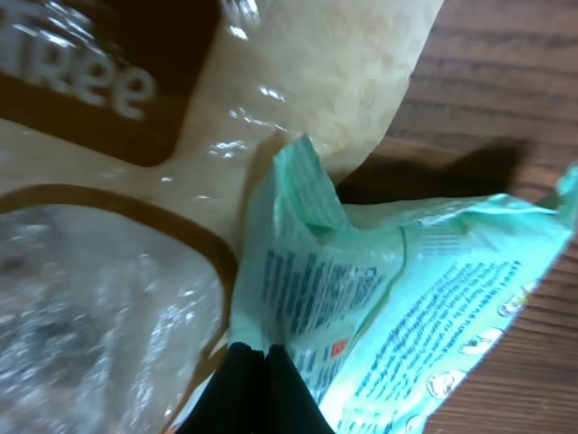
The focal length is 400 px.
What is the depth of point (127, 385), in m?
0.119
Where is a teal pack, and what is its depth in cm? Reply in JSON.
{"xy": [385, 288], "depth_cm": 8.9}
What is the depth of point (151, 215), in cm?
9.5
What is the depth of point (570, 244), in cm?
12.3
